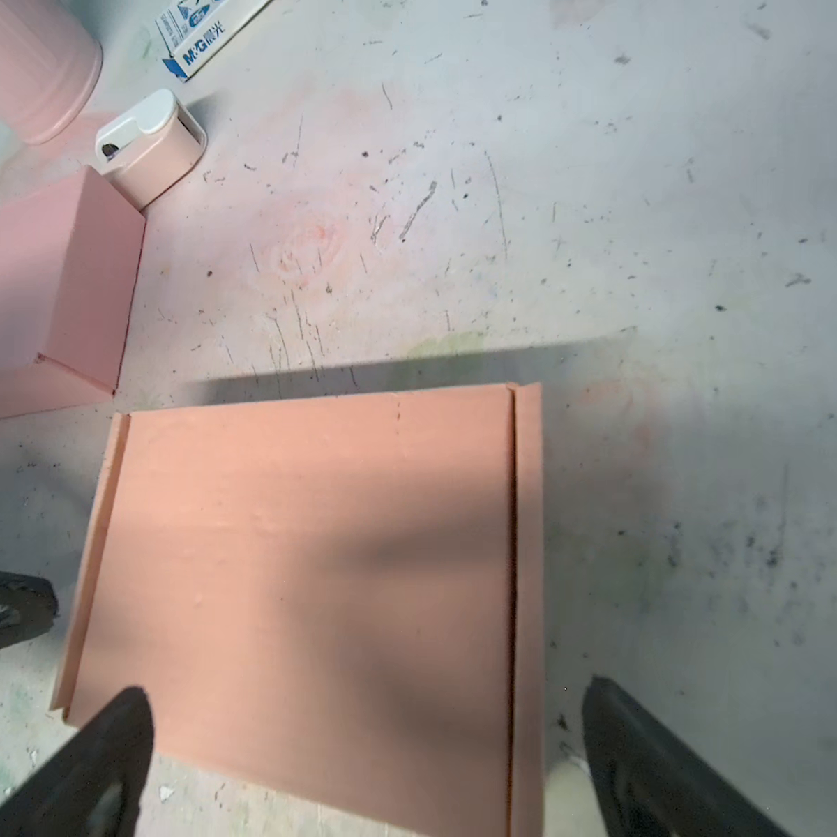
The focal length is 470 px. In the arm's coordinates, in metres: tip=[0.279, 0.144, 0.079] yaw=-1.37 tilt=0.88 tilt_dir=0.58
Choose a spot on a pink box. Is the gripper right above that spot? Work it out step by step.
Pink box: pixel (7, 323)
Where the gripper would land: (405, 687)
Error right in the picture ~ -0.199 m
Error up in the picture ~ 0.146 m
Picture right, in the arm's axes = (cos(yaw), sin(yaw)) = (cos(-1.37), sin(-1.37)) = (0.199, -0.980)
Picture up, in the arm's axes = (-sin(yaw), cos(yaw)) = (0.980, 0.199)
Move = error right * picture right + error up * picture up = -0.199 * (0.199, -0.980) + 0.146 * (0.980, 0.199) = (0.103, 0.224) m
Target = tip + move = (0.279, 0.144) + (0.103, 0.224) = (0.382, 0.368) m
Distance to move = sqrt(0.103**2 + 0.224**2) = 0.247 m
Lined up (within 0.02 m)? 0.247 >= 0.02, so no
